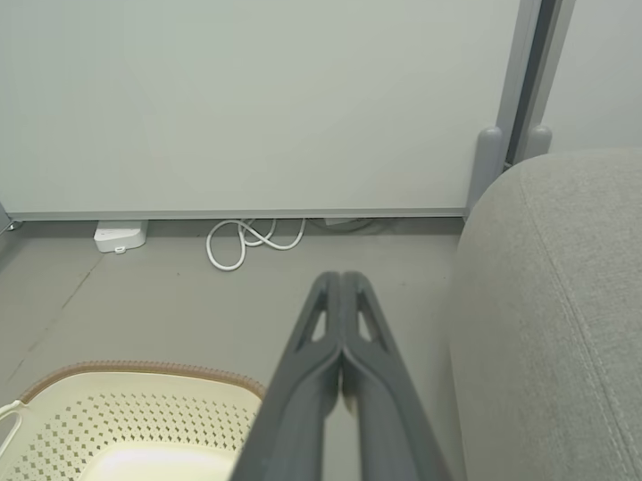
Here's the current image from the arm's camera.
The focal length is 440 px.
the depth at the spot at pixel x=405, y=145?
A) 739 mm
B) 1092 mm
A
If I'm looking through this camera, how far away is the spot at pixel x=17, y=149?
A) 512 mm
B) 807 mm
B
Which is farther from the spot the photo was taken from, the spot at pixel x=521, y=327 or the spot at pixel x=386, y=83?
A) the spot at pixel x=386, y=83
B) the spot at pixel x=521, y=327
A
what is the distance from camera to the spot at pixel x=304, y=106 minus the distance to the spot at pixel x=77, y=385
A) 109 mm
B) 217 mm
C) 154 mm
B
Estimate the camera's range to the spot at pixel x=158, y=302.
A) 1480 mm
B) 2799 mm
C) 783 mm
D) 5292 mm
C
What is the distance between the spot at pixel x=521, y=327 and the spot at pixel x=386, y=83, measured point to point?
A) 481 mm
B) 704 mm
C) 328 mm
A
